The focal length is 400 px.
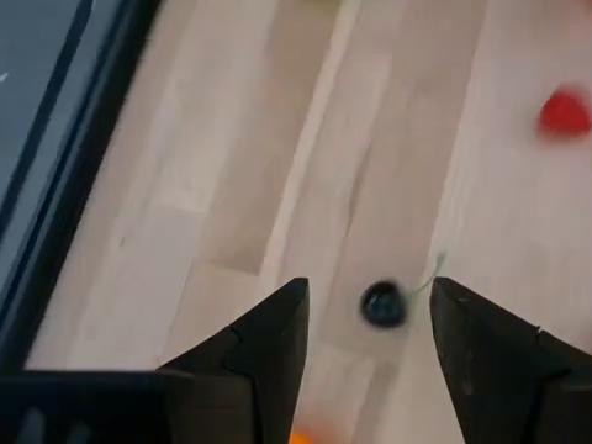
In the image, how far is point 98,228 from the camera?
0.954 ft

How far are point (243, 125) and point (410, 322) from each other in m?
0.166

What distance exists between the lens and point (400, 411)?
7.86 inches

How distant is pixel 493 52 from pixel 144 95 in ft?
0.795

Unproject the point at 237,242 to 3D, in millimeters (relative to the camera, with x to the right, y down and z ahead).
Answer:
(-36, 13, 253)

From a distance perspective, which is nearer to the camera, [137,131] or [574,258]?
[574,258]

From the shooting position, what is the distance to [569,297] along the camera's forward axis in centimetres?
18.6

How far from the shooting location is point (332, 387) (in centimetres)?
21.4

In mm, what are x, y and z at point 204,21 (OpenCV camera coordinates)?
(-68, -149, 306)

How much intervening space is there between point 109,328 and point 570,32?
335 mm

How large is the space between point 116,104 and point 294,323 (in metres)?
0.285

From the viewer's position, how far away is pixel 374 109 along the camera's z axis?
24.5 centimetres

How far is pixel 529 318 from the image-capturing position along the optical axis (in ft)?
0.624

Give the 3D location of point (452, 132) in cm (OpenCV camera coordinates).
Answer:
(9.1, -5.2, 22.6)

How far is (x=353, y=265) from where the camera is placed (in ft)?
0.742

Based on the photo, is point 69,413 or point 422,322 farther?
point 422,322

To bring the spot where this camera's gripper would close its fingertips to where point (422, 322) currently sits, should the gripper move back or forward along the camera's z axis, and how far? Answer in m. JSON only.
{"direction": "forward", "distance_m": 0.099}

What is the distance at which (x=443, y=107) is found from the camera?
23.1cm

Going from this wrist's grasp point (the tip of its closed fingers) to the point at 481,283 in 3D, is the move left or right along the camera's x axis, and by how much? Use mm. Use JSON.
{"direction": "right", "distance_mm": 77}

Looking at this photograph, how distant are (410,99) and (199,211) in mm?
151

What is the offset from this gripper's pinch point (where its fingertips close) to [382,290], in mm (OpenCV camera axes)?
(25, 16, 99)

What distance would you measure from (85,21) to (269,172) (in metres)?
0.220

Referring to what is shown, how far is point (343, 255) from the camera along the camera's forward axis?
0.229m

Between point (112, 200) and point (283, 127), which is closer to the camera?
point (283, 127)

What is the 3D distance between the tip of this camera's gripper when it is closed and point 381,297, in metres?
0.101

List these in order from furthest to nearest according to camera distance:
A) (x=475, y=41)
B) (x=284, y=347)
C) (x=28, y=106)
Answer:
(x=28, y=106)
(x=475, y=41)
(x=284, y=347)

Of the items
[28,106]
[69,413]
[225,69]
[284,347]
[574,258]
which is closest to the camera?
[69,413]
